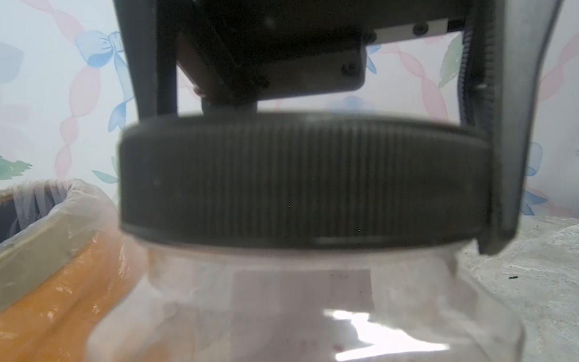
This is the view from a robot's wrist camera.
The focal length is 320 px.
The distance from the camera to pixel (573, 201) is 21.5 inches.
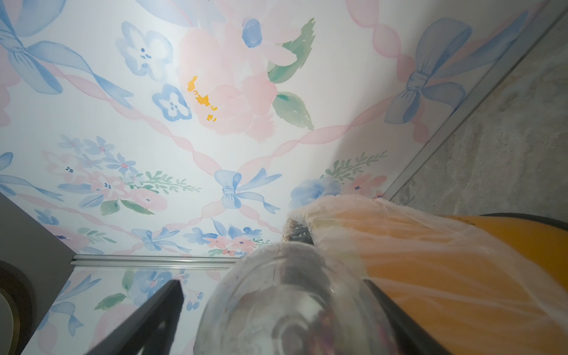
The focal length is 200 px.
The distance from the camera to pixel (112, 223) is 23.3 inches.
